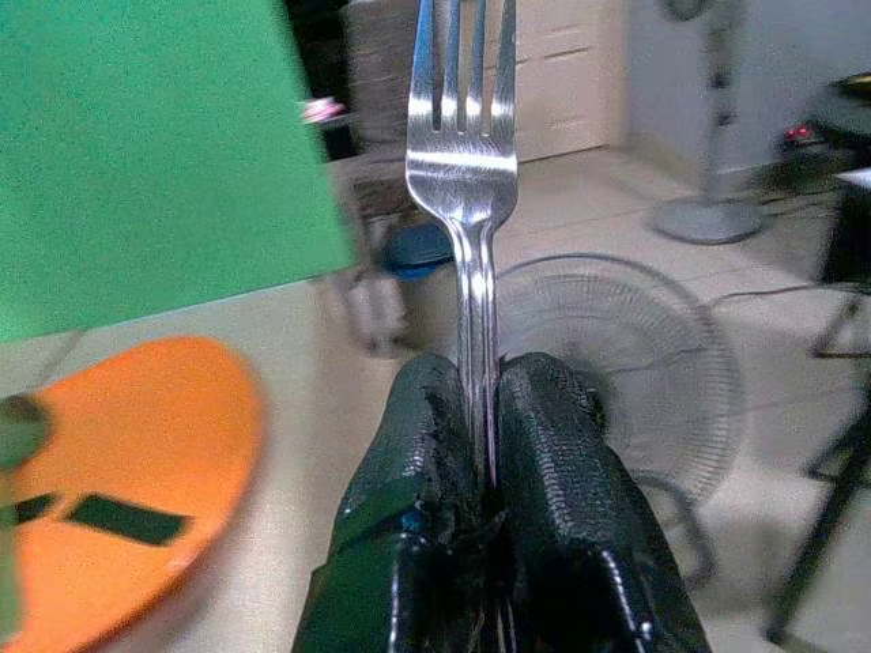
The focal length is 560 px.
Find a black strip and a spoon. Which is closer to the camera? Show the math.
Black strip: pixel (143, 524), depth ≈ 25.3 cm
Spoon: pixel (25, 441), depth ≈ 31.9 cm
Comparison: 25.3 < 31.9
Closer: black strip
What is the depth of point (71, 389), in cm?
36.5
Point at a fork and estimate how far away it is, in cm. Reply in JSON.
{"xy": [460, 162], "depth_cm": 11.9}
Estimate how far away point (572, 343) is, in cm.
81.1
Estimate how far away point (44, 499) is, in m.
0.284
